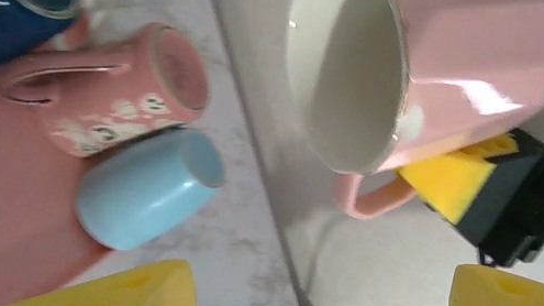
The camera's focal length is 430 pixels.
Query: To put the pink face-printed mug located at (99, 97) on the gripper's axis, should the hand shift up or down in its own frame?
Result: down
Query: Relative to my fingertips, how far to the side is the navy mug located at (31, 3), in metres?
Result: 0.187m left
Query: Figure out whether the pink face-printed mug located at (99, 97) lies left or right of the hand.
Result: left
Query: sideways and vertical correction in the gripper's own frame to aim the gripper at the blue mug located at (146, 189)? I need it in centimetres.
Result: 14.2cm left / 12.2cm down
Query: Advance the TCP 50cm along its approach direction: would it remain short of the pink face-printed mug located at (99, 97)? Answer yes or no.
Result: no
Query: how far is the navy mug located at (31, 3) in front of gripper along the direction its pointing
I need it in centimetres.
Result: 20.8cm
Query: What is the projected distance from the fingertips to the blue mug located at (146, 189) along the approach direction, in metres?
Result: 0.210m
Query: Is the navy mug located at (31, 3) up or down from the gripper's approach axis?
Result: up
